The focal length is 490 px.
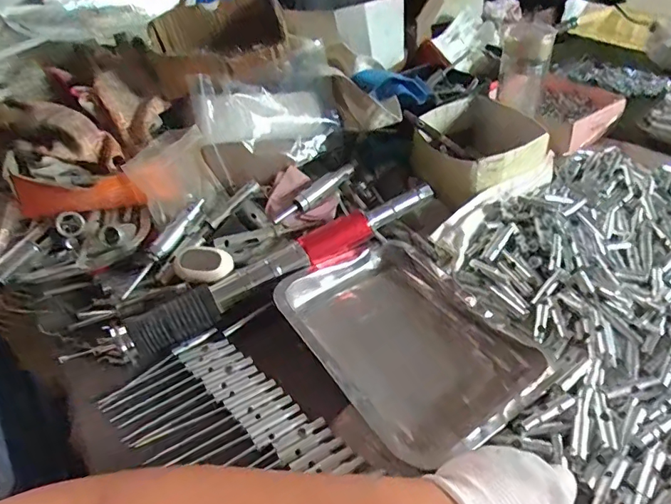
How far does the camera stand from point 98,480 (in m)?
0.294

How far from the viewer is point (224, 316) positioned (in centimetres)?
51.3

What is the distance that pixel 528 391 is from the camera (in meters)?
0.420

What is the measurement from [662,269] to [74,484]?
0.572 meters

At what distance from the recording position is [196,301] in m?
0.500

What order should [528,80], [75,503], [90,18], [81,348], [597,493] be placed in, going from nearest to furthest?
[75,503] < [597,493] < [81,348] < [90,18] < [528,80]

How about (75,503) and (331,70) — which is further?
(331,70)

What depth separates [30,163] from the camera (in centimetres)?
54.5

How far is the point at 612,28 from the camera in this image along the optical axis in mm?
1765

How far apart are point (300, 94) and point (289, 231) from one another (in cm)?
18.1

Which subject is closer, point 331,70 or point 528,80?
point 331,70

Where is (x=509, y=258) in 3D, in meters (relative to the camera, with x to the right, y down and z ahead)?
(0.197, 0.007, 0.548)

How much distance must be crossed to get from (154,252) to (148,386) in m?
0.152

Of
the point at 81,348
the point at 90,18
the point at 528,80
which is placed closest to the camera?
the point at 81,348

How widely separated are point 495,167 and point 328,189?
208 mm

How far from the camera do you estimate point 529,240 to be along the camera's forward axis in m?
0.556

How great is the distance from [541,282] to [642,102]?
57.2cm

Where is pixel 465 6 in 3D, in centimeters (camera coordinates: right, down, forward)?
(25.1, -47.5, 93.2)

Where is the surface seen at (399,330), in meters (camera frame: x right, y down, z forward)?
(0.073, 0.089, 0.553)

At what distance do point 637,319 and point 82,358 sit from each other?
55.5 cm

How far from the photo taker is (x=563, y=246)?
0.542 metres

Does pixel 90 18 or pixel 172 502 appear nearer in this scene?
pixel 172 502

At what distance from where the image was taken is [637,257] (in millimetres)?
536
